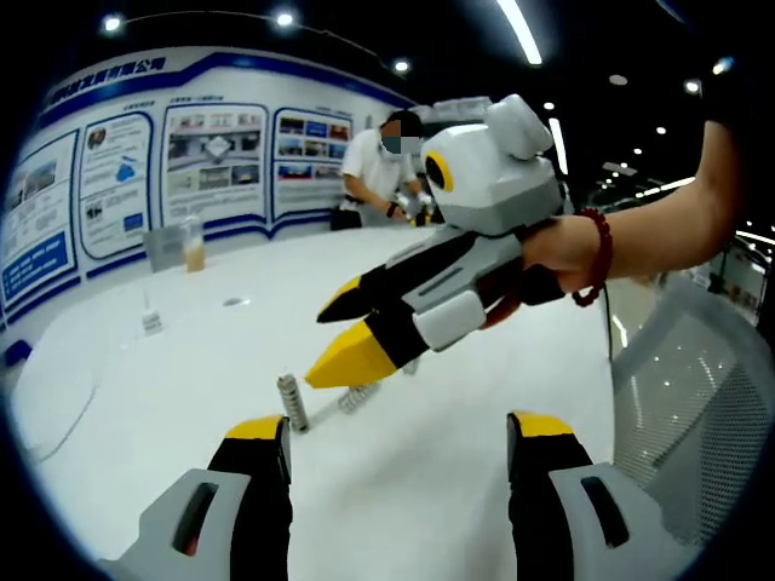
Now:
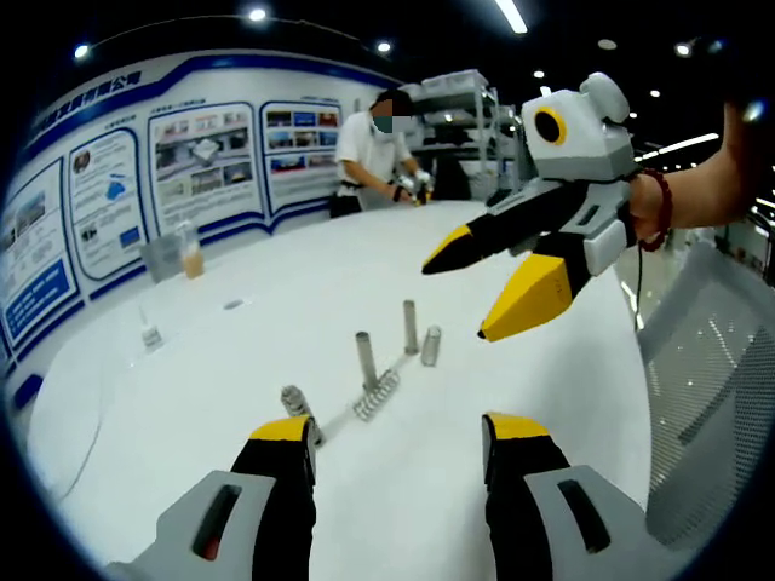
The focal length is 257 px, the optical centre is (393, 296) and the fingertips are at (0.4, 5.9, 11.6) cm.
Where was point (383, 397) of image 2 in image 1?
[365, 395]
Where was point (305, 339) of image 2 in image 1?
[298, 340]
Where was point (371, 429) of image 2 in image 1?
[352, 420]
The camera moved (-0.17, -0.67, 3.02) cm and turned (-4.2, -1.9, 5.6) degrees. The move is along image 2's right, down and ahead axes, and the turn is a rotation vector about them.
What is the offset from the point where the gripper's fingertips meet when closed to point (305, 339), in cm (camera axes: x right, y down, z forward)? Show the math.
In image 1: (298, 340)
Lens distortion: too large to triangulate
Depth by eye ≈ 30.0 cm
Right of the camera ≈ -10.8 cm
Down from the camera ≈ 5.3 cm
Offset = (right, down, depth) - fingertips = (-10.8, 5.3, 30.0) - (0.4, 5.9, 11.6) = (-11.2, -0.6, 18.4) cm
Between the fingers? no
